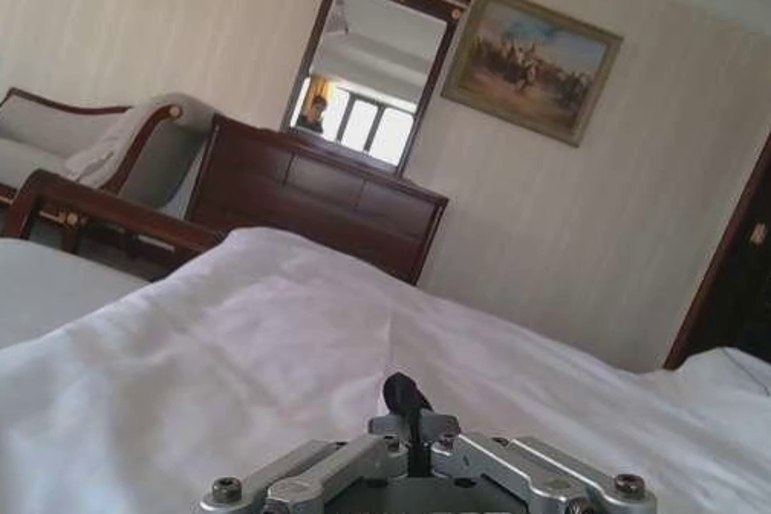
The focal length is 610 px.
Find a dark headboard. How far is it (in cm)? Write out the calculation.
Position in the image: (262, 176)
Endpoints: (200, 167), (435, 231)
Apparent size = √((435 - 200)² + (231 - 167)²) = 244 px
Actual size ≈ 114.3 cm
Depth = focal length × actual size / apparent size = 610 × 114.3 / 244 = 285.8 cm
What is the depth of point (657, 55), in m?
3.214
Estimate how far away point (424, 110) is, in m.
3.199
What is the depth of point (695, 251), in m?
3.384
